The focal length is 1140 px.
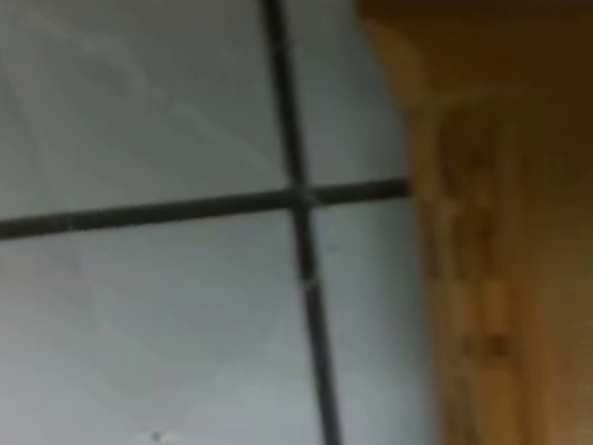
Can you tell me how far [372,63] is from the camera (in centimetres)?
14.4

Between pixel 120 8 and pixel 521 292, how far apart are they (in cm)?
6.0

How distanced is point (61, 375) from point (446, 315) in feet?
0.163

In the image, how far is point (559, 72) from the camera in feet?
0.451

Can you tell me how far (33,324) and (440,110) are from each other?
2.28 inches

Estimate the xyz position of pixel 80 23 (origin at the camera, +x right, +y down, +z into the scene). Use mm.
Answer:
(-26, -24, 143)

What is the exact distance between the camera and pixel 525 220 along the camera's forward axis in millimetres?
140

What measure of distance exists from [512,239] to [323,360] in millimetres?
30

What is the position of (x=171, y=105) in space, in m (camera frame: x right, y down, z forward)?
(-0.015, -0.015, 0.144)

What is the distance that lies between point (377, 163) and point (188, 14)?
30mm

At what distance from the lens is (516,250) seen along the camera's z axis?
140 millimetres

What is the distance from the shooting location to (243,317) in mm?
148

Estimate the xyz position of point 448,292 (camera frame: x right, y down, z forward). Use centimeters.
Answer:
(1.9, 0.9, 14.4)

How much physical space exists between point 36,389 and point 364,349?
0.042 metres

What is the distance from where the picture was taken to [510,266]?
0.141m

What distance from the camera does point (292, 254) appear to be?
0.147 metres

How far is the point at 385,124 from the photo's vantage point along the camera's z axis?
0.474 feet

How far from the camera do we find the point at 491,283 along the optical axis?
14.1 centimetres
